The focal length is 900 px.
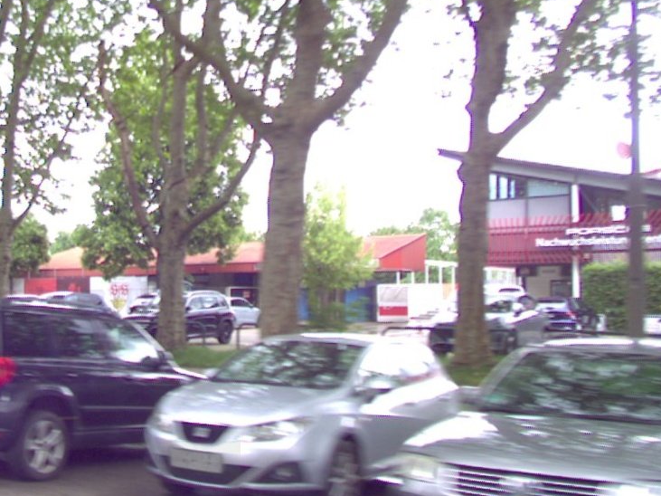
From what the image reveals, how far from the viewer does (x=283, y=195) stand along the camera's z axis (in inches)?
465

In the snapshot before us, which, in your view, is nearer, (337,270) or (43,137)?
(43,137)

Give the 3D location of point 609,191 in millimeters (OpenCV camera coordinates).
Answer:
(11295, -2248, 41488)

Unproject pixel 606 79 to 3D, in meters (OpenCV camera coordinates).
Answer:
(6.17, -3.79, 23.08)

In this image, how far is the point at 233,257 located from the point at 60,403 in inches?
1602

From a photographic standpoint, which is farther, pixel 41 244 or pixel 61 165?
pixel 41 244

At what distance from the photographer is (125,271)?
161ft

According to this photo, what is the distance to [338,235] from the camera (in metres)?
43.5

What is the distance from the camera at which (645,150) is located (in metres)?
16.8

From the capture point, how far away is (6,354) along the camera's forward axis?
7.72m

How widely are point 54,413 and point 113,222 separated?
127 feet

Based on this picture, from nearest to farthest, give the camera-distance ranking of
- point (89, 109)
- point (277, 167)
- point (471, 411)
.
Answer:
point (471, 411) < point (277, 167) < point (89, 109)

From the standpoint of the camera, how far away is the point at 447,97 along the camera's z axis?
86.3 feet

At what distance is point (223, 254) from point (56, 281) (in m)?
13.0

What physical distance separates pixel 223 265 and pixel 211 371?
41.1m

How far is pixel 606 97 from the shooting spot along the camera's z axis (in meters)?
23.2

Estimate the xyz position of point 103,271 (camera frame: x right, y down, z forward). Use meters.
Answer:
(-12.61, 1.27, 48.95)

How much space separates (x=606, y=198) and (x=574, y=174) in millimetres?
4835

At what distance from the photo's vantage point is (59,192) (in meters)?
32.8

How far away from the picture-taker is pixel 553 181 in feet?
135

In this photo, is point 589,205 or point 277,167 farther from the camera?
point 589,205

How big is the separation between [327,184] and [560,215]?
1012cm

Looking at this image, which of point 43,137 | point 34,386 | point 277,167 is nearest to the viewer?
point 34,386
